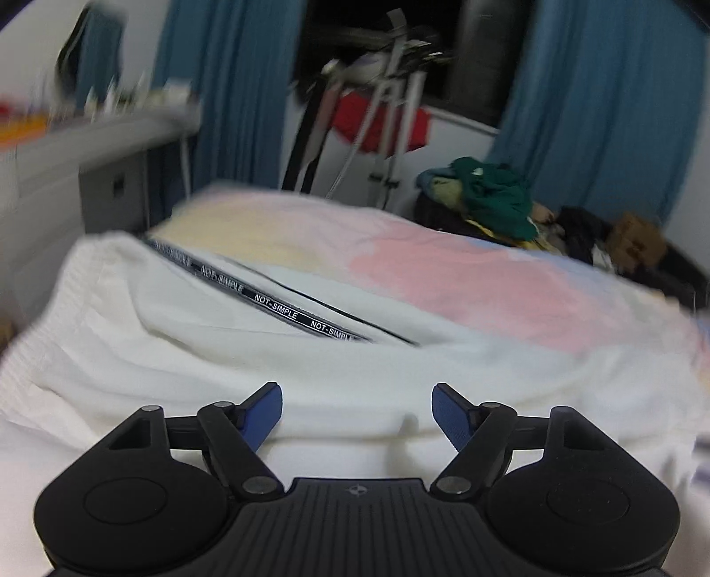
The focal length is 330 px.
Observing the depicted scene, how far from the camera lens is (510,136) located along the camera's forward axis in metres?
1.438

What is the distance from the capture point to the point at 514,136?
1426mm

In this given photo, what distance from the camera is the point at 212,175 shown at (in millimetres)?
1704

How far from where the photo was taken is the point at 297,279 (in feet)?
1.061

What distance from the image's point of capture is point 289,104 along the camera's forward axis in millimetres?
1569

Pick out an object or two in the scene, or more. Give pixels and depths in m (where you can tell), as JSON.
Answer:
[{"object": "metal stand", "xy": [391, 111], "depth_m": 1.137}, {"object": "black tape printed NOT-SIMPLE", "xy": [284, 310], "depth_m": 0.293}, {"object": "dark window", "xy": [377, 40]}]

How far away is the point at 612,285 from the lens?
1.822 ft

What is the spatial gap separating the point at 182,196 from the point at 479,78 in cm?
189.2

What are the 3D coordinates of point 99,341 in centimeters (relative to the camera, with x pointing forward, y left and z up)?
(20.5, 20.8, -2.4)

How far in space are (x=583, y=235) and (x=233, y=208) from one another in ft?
4.807

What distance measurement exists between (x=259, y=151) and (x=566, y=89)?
1.730 metres

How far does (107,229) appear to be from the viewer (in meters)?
1.467

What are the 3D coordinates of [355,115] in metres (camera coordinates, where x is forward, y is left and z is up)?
(1.185, 0.019, 0.797)

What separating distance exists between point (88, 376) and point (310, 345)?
6.76 inches

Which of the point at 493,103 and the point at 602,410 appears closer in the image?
the point at 602,410

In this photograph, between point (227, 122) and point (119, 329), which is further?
point (227, 122)

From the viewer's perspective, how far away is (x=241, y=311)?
0.920ft

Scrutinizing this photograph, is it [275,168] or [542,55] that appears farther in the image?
[275,168]
